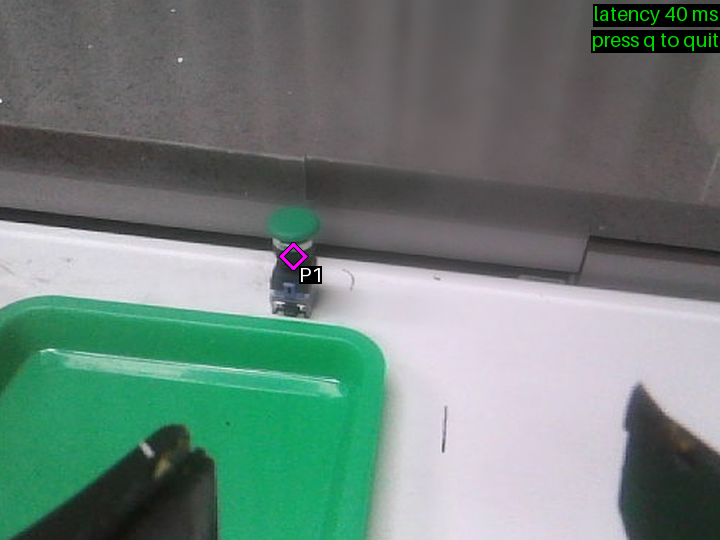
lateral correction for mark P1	left
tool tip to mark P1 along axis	0.379m
